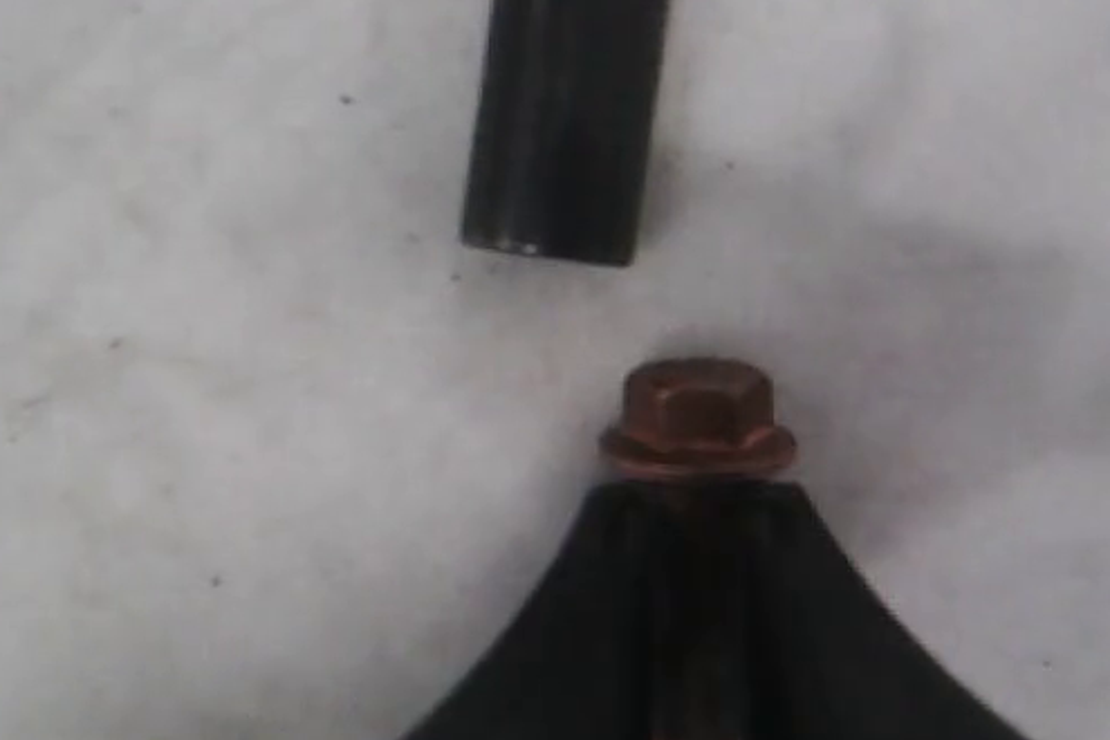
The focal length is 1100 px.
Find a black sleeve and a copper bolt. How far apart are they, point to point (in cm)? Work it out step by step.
Black sleeve: pixel (566, 77), depth ~ 10.5 cm
Copper bolt: pixel (700, 418), depth ~ 11.1 cm
Gap across the image ~ 3.6 cm
Depth gap = 11.1 - 10.5 = 0.6 cm
Total distance = sqrt(gap across the image**2 + depth gap**2) = sqrt(3.6**2 + 0.6**2) = 3.6 cm
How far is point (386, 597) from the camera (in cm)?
12.0
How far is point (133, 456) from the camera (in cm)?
11.4
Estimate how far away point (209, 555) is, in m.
0.116
